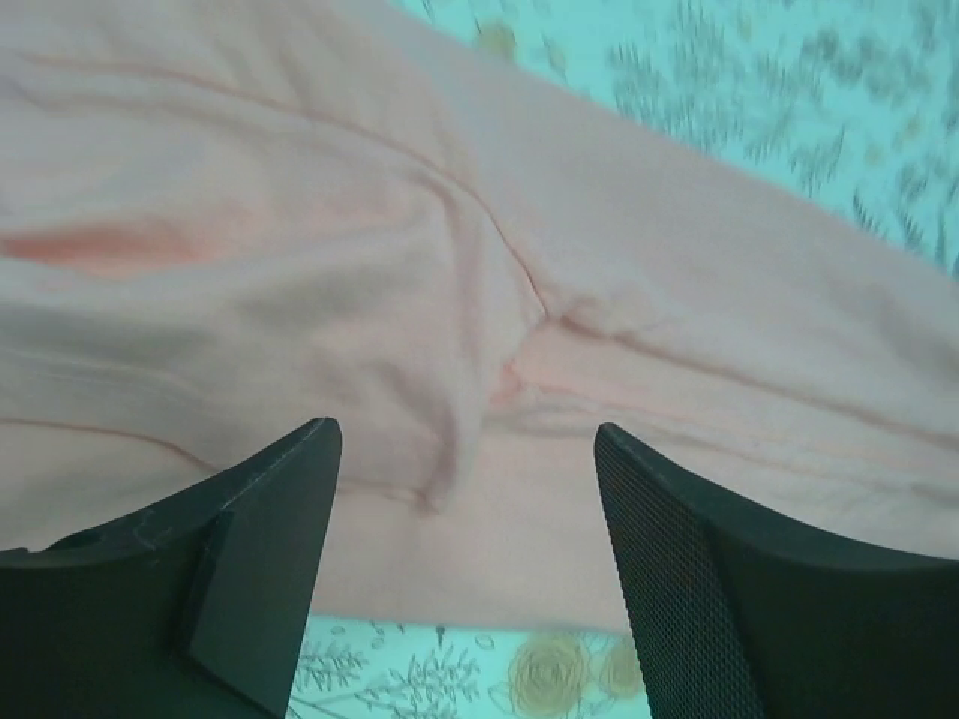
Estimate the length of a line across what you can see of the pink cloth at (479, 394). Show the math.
True size ~ 23.6 cm
Endpoints: (479, 57), (479, 623)
Size in pixels = 623 - 57 = 566 px
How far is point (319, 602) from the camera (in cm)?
21.9
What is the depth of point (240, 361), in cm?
19.9
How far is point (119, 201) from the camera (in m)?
0.190
